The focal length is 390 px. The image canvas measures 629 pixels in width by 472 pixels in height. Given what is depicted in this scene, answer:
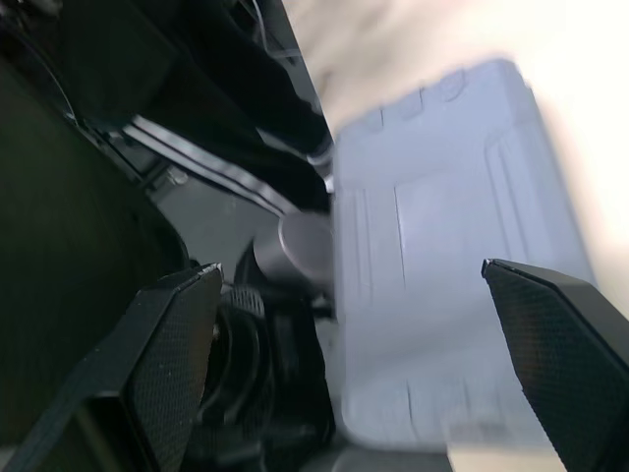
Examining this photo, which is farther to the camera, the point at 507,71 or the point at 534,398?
the point at 507,71

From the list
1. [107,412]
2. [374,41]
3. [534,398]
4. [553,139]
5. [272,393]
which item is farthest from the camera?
[374,41]

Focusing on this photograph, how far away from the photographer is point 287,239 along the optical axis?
40.4cm

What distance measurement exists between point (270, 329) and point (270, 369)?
0.034 metres

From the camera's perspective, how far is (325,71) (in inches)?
14.54

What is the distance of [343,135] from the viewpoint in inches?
10.07

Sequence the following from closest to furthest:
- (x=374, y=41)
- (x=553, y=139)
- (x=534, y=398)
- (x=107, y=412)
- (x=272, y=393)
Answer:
(x=107, y=412) < (x=534, y=398) < (x=553, y=139) < (x=272, y=393) < (x=374, y=41)

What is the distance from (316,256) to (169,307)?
1.149ft

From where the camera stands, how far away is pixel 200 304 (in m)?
0.085

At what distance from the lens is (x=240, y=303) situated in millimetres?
334

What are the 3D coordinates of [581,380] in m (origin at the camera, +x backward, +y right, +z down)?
(-0.066, 0.045, 0.024)

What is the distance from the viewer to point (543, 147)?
17.2 cm

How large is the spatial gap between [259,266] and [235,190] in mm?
319

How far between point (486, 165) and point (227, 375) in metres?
0.207

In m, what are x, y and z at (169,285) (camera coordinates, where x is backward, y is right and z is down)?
(-0.079, -0.030, 0.009)

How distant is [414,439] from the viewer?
0.160 meters

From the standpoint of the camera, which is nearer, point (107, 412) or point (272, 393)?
point (107, 412)

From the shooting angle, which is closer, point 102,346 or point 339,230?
point 102,346

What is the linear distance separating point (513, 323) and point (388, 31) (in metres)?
0.319

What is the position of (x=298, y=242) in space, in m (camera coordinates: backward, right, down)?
(-0.413, -0.020, 0.004)

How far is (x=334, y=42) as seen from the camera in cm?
37.8

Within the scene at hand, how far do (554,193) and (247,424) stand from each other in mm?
246

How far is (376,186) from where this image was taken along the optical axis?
0.219 m
